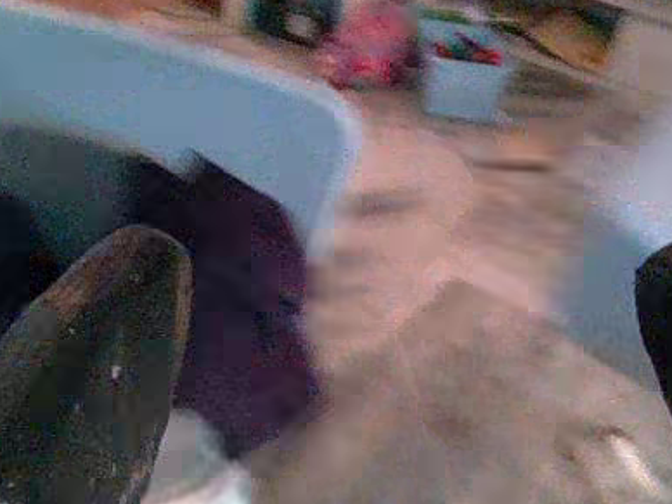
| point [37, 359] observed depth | 6.9cm. |
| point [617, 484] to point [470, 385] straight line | 25.7cm. |
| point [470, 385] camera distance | 115.1cm. |
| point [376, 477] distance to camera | 99.0cm. |
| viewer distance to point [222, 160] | 50.1cm. |
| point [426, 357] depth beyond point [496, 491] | 18.6cm. |
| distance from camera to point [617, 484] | 103.6cm. |
